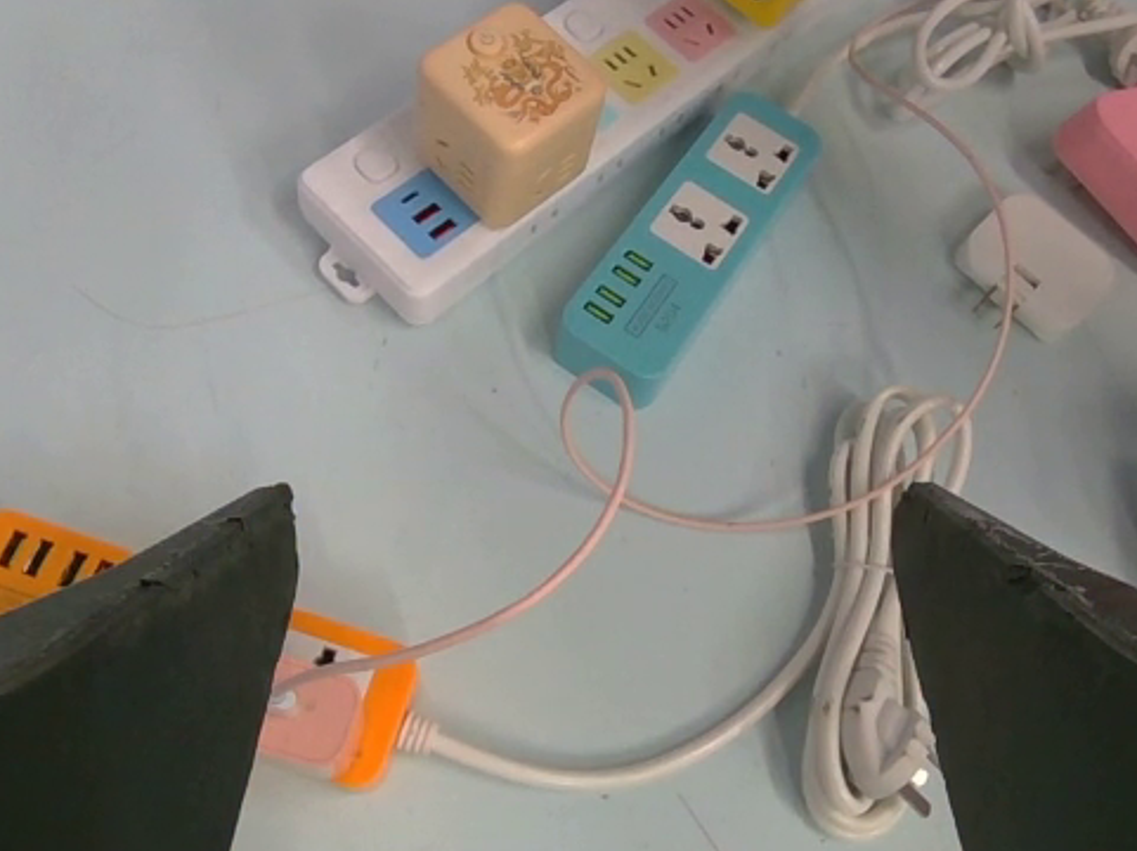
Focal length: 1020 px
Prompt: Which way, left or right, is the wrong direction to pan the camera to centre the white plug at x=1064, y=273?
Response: Left

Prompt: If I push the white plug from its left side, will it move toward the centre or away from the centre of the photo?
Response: Away from the centre

